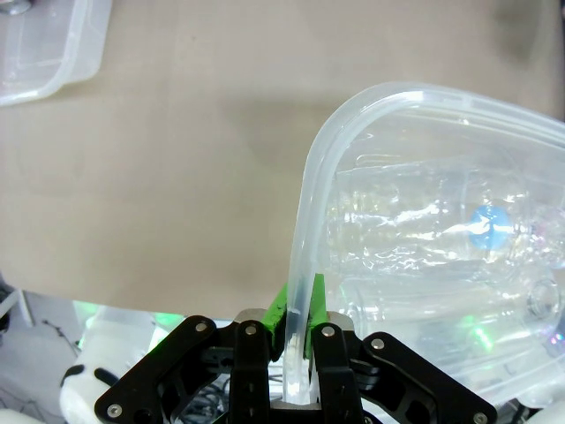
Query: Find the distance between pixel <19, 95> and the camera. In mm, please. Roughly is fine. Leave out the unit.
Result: 270
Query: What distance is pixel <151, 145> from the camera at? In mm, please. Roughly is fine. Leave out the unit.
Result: 323
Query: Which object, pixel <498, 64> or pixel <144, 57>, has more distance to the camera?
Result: pixel <498, 64>
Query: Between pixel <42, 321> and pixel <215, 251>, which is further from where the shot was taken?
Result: pixel <42, 321>
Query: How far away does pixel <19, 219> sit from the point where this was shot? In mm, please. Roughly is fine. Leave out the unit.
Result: 309
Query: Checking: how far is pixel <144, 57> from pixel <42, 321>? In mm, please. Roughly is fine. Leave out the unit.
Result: 1496
